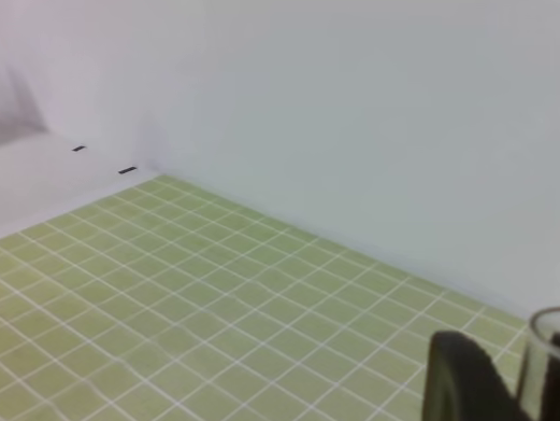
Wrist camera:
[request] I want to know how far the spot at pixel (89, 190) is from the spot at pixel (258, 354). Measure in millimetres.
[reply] 503 millimetres
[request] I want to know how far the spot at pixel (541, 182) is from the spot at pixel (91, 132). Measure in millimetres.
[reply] 800 millimetres
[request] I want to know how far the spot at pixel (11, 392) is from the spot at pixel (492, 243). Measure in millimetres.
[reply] 513 millimetres
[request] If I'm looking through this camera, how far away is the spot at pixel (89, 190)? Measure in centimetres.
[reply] 103.2 centimetres
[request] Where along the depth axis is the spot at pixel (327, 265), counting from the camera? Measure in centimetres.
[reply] 81.2 centimetres
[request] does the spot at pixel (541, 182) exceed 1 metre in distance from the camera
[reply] no
